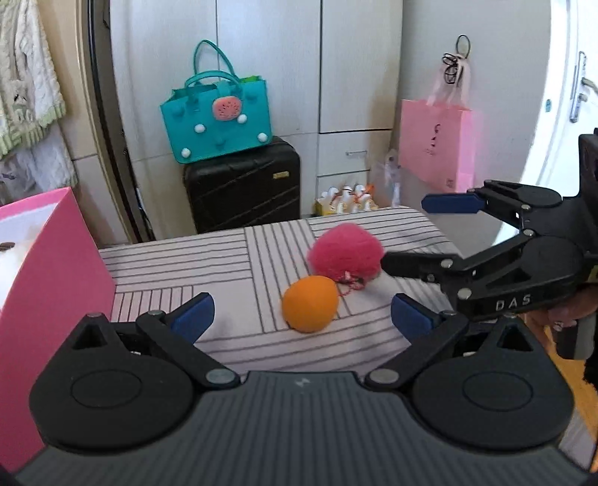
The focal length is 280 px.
From the gripper camera's point of view, where exactly is the orange ball? Please answer with x, y, z in centimetres using the axes x right, y down, z forward.
(0.6, 5.1, 19.1)
In centimetres, what is the displacement from the camera's optical center to the red fluffy pompom? Use the axes x right, y down, z forward.
(3.9, 2.1, 23.1)
